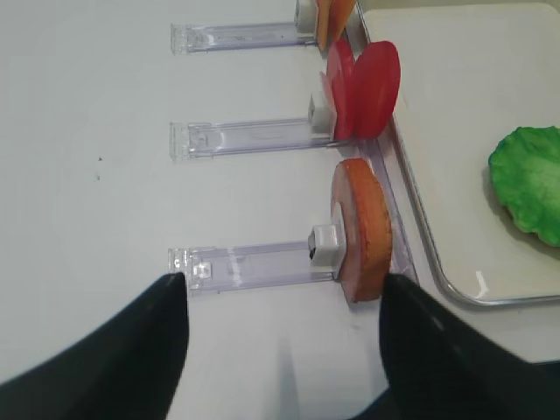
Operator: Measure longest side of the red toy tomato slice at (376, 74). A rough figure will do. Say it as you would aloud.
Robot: seventy-five millimetres
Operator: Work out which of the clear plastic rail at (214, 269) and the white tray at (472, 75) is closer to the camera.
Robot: the clear plastic rail
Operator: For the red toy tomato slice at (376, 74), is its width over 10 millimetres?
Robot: yes
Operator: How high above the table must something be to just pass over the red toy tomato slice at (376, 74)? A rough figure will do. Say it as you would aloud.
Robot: eighty-six millimetres
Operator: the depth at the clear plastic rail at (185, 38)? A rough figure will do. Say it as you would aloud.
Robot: four hundred sixty millimetres
